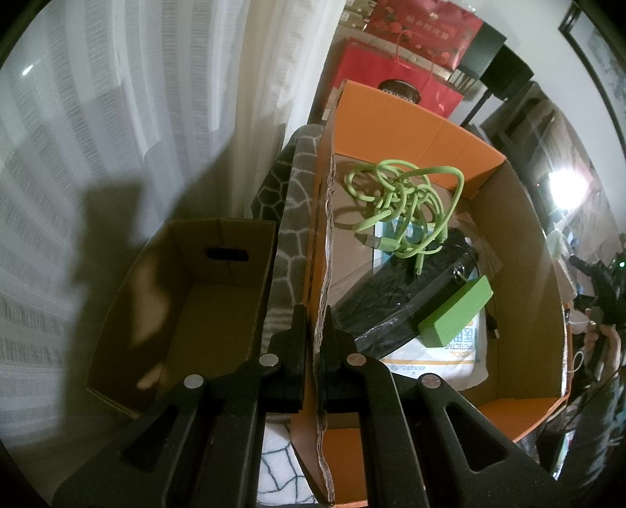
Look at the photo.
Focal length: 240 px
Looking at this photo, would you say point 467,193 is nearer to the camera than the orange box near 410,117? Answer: nope
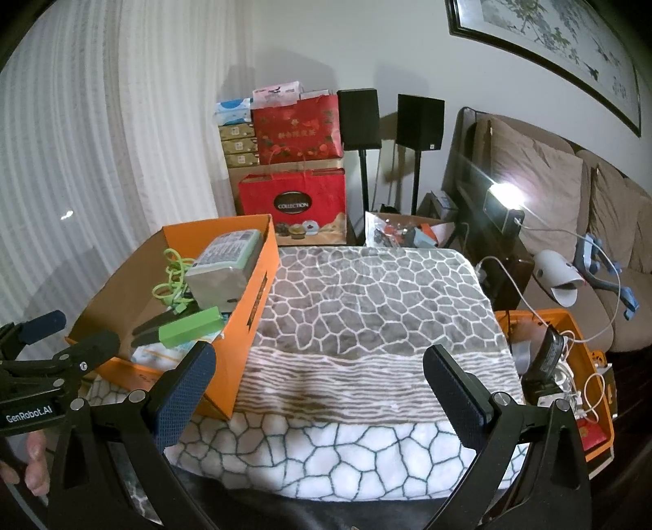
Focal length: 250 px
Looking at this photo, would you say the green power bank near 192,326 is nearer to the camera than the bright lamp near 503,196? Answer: yep
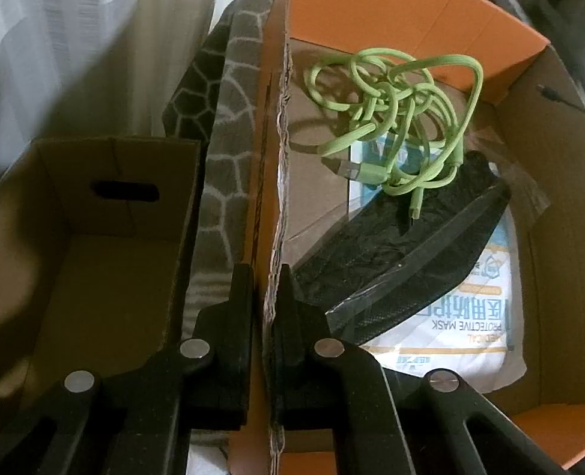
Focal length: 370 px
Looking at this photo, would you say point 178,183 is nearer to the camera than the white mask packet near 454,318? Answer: nope
